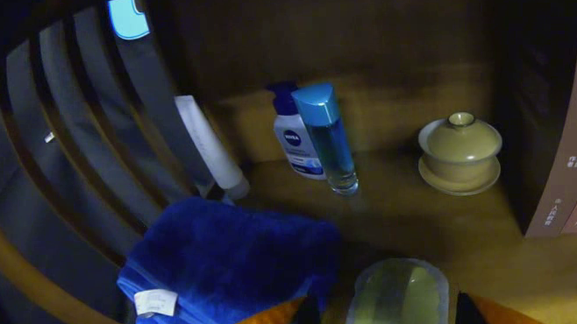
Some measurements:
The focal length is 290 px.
Prompt: depth from camera for the wooden countertop located at (x=567, y=274)
I need it in centimeters.
Response: 12.8

Prompt: Distance, the surface at (x=299, y=204) to the white lotion bottle located at (x=294, y=138)? I need it in centimeters.
Response: 8.5

Prompt: Is the folded blue towel located at (x=225, y=265) farther from the camera than the white tube located at (x=211, y=147)?
Response: nope

Prompt: Is the white lotion bottle located at (x=294, y=138) or is the blue cap located at (x=319, y=104) the farther one from the camera?
Response: white lotion bottle

